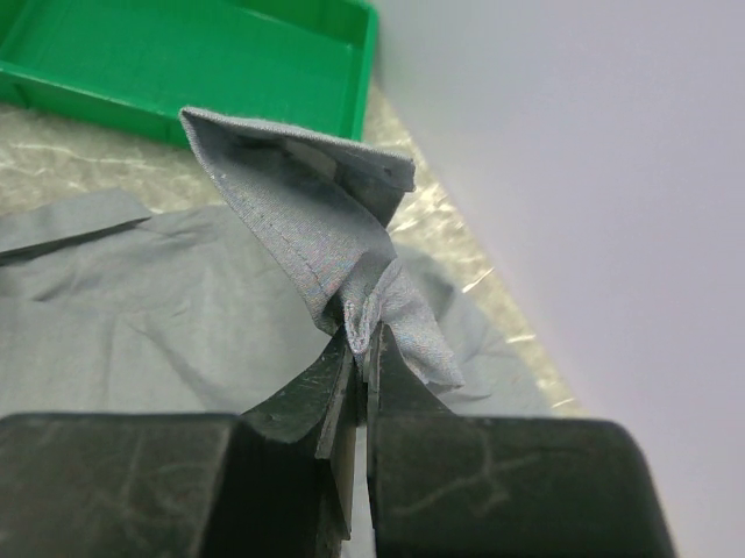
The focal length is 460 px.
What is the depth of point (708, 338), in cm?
37.1
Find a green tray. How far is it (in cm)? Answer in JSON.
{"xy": [110, 63], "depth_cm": 47.6}
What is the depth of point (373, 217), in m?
0.14
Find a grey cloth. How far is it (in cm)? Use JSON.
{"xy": [281, 174], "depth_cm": 12.3}
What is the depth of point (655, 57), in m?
0.33
